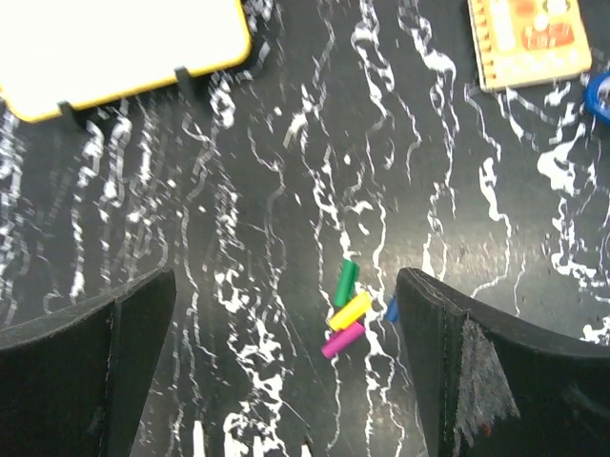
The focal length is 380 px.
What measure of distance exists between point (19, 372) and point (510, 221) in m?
0.326

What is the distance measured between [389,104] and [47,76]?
36.9cm

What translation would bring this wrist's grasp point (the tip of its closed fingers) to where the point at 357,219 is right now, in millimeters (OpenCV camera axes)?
(55, -28, 190)

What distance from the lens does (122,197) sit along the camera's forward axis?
41.3 centimetres

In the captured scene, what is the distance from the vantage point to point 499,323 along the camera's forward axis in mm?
88

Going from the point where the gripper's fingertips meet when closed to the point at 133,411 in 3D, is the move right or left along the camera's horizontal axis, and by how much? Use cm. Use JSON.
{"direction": "left", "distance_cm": 4.3}

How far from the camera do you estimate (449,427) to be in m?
0.099

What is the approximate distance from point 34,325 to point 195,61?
352 millimetres

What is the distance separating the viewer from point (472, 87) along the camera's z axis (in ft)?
1.082

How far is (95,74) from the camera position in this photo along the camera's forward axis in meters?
0.397

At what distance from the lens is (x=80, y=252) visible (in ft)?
1.368

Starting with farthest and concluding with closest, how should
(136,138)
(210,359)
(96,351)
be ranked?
(136,138) → (210,359) → (96,351)

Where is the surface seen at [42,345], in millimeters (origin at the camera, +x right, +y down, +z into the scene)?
(-51, 22, 72)

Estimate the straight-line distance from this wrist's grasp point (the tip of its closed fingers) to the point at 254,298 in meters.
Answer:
0.213

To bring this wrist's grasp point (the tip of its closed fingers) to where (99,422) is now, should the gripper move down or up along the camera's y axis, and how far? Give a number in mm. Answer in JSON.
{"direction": "down", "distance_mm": 30}

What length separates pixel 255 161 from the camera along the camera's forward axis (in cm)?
37.6

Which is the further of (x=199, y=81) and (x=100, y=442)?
(x=199, y=81)

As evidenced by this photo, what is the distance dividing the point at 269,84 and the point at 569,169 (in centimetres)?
28.4

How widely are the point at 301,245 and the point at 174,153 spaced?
17.6cm

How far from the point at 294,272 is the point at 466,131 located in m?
0.197

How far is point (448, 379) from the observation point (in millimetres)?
99

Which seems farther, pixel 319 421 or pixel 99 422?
pixel 319 421

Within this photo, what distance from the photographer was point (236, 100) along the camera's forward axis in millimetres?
393

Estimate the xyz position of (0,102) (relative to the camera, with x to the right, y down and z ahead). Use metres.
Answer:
(-0.402, -0.171, 0.489)

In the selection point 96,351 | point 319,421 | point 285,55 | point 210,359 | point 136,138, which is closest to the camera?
point 96,351

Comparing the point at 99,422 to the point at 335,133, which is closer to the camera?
the point at 99,422

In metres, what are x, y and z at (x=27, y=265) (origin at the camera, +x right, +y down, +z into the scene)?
(-0.327, 0.039, 0.435)
